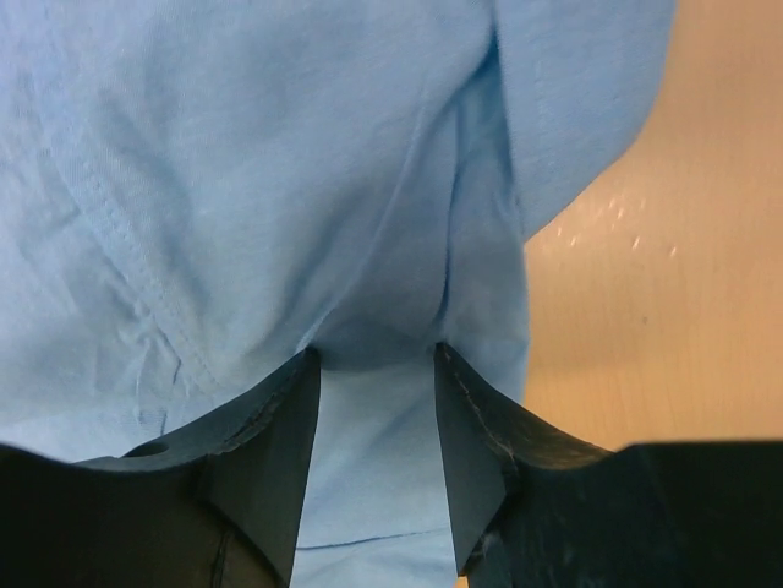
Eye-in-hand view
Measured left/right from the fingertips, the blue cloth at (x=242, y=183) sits 3.3 centimeters left.
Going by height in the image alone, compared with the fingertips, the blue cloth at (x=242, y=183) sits higher.
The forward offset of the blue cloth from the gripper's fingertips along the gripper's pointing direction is 1.9 centimeters.
